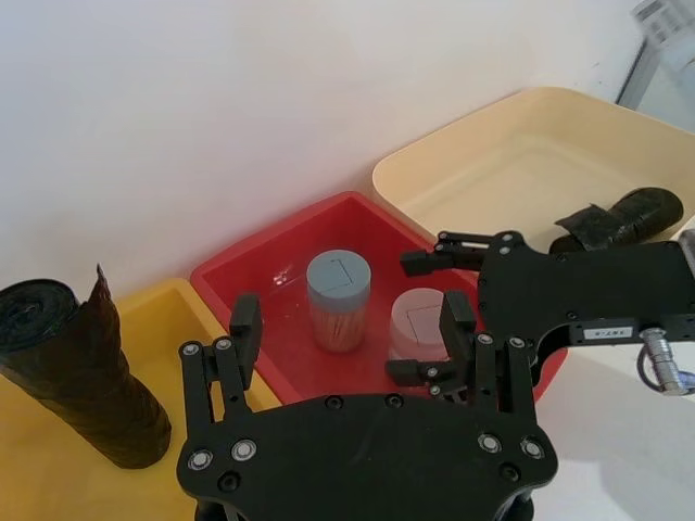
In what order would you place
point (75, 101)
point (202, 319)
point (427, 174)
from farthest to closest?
point (427, 174) → point (202, 319) → point (75, 101)

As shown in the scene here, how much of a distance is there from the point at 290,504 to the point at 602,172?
614mm

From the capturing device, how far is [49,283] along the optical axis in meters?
0.214

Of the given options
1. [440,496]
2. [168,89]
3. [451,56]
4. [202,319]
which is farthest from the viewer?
[451,56]

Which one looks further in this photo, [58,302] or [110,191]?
[110,191]

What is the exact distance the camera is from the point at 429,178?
52.5cm

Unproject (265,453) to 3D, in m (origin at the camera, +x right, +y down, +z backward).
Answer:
(-0.019, 0.046, -0.101)

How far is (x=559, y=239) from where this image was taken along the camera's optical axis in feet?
1.459

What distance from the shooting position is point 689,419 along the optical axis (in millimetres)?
346

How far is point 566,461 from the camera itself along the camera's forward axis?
1.065 feet

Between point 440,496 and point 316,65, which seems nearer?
point 440,496

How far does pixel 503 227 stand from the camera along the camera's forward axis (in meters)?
0.506

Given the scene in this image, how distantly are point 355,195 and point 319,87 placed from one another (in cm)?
11.1

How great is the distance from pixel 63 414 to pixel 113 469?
0.096 meters

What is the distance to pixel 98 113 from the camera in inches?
10.14

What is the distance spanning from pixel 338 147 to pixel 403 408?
338mm

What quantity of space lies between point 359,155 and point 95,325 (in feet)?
0.992

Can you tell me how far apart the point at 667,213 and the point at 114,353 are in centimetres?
52.3

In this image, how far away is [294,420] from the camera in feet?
0.357

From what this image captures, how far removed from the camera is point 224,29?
280mm

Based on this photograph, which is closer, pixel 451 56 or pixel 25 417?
pixel 25 417

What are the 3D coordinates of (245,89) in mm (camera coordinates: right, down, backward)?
(-74, -128, -315)

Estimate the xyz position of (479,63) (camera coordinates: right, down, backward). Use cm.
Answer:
(15.3, -22.8, -48.7)
